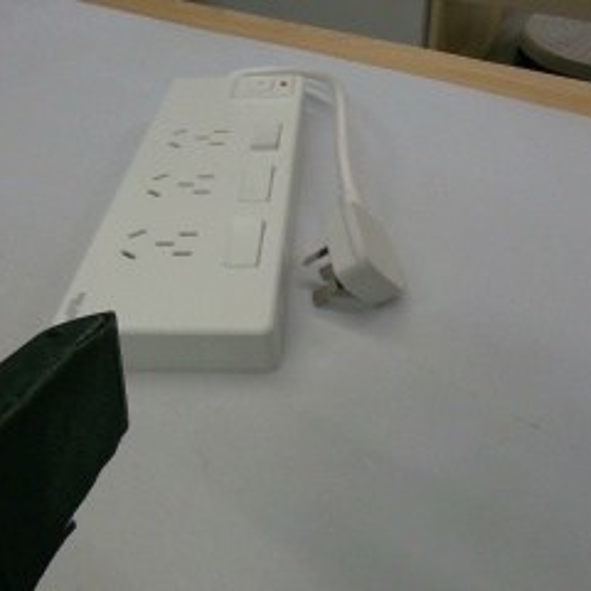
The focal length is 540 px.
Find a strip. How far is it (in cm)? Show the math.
Pixel: (195, 210)
Edges: (106, 213), (288, 229)
Size in the image = √((288 − 106)² + (229 − 213)²) = 183 px
Physical size ≈ 8.7 cm
Distance from the camera = focal length × physical size ÷ size in the image = 540 × 8.7 ÷ 183 = 25.7 cm
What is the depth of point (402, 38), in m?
1.456
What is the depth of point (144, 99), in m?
0.382
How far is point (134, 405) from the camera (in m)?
0.204
